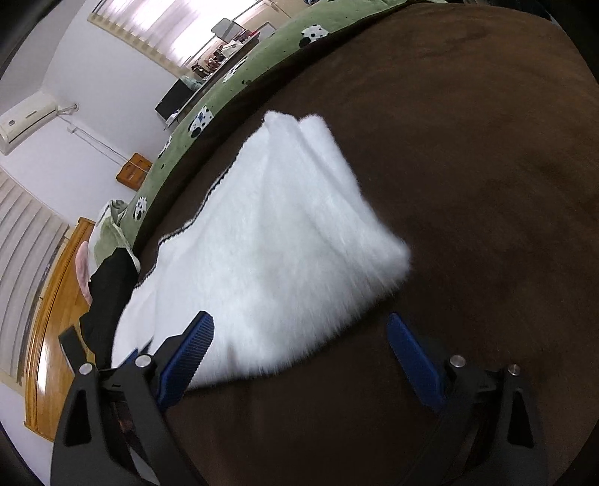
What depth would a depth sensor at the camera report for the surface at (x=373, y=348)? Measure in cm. Judging by eye, the surface at (x=373, y=348) is 10.3 centimeters from the camera.
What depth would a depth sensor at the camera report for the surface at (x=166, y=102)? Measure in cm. Judging by eye, the surface at (x=166, y=102) is 150.0 centimeters from the camera.
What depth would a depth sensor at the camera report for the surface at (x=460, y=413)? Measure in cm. Judging by eye, the surface at (x=460, y=413) is 4.0 centimeters from the camera.
